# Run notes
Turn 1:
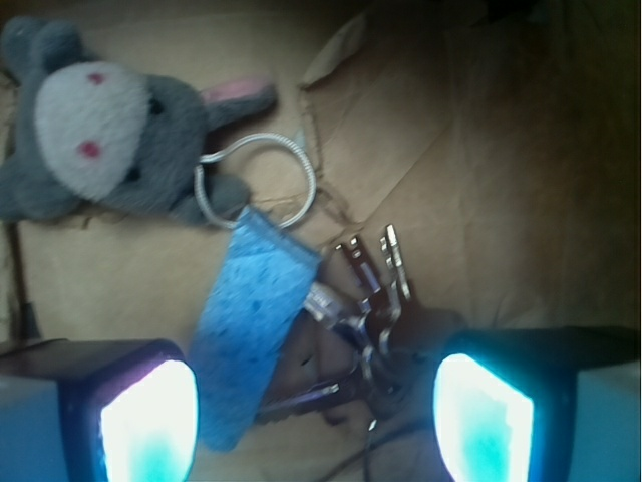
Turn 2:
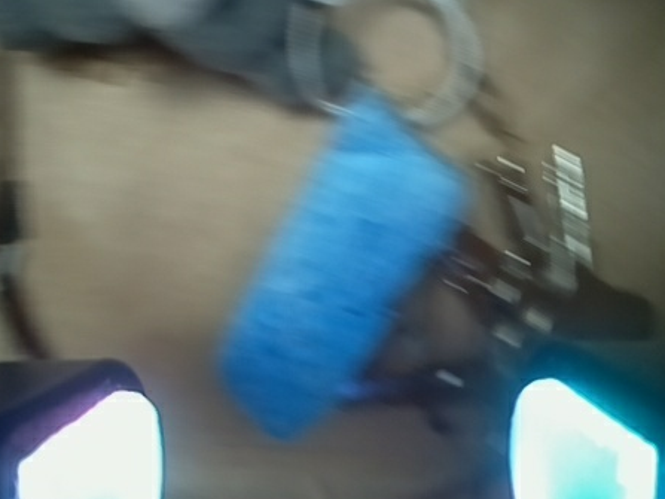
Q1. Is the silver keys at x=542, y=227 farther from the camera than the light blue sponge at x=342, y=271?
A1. Yes

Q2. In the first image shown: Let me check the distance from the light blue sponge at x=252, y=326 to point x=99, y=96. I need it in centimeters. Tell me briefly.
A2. Best guess: 6.9 centimetres.

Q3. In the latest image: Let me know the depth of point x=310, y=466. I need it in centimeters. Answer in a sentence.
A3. I'd estimate 12.6 centimetres.

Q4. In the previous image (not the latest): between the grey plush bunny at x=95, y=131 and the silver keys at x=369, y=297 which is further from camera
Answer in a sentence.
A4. The silver keys sit farther back.

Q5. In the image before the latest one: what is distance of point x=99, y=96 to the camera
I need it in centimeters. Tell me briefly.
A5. Around 7.0 centimetres.

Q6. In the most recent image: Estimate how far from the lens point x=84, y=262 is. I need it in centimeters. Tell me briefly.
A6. 11.5 centimetres.

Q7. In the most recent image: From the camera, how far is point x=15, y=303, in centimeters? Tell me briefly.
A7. About 11.5 centimetres.

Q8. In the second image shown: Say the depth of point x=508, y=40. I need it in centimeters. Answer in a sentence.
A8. That's 10.8 centimetres.

